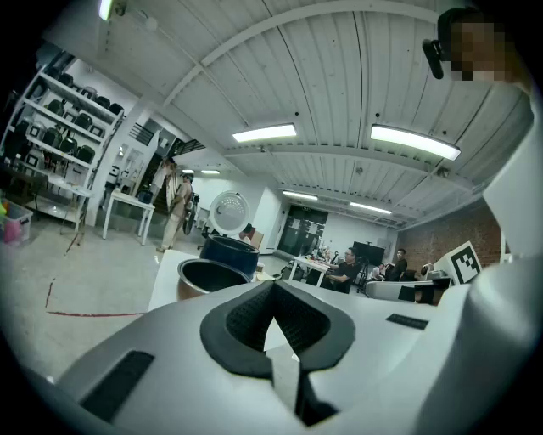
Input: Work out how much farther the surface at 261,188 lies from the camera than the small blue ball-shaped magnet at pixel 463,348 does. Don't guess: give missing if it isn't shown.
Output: missing
